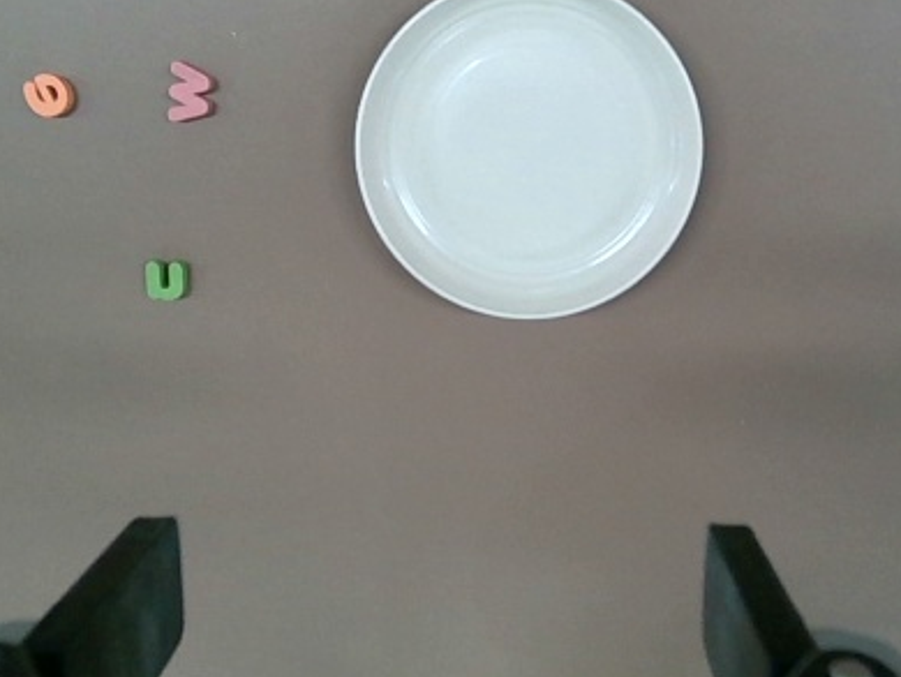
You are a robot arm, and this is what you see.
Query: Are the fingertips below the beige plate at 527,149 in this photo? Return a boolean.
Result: True.
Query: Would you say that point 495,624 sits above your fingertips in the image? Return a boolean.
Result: False.
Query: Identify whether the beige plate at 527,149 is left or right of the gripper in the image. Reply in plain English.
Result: Going by the photo, right.
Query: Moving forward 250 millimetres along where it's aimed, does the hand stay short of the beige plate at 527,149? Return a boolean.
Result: True
